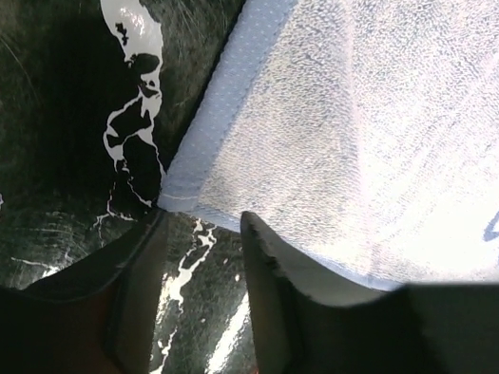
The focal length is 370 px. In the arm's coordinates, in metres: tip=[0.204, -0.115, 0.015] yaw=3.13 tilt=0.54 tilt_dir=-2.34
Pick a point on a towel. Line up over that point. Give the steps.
Towel: pixel (350, 123)
Where the gripper would land: (193, 210)
Gap right in the picture ≈ 0.075 m
Gap up in the picture ≈ 0.030 m
Picture right, in the arm's axes = (cos(yaw), sin(yaw)) = (cos(3.13), sin(3.13)) = (-1.000, 0.012)
Picture up, in the arm's axes = (-sin(yaw), cos(yaw)) = (-0.012, -1.000)
Move = gap right · picture right + gap up · picture up = 0.075 · (-1.000, 0.012) + 0.030 · (-0.012, -1.000) = (-0.075, -0.029) m
Target = tip + move = (0.204, -0.115) + (-0.075, -0.029) = (0.129, -0.144) m
Distance to move = √((-0.075)² + (-0.029)²) = 0.080 m
Lined up already (within 0.02 m)? 0.080 ≥ 0.02, so no
